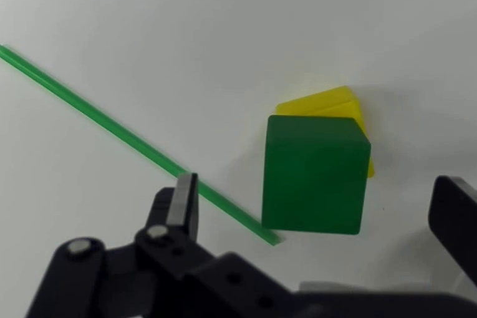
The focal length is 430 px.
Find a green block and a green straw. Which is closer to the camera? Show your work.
Green block: pixel (316, 146), depth ≈ 20.3 cm
Green straw: pixel (11, 57), depth ≈ 30.7 cm
Compare the depths: 20.3 < 30.7
Closer to the camera: green block
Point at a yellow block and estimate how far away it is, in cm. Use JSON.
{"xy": [332, 103], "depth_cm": 25.4}
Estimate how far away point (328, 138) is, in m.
0.206
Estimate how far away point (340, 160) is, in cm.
20.3
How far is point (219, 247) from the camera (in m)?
0.339
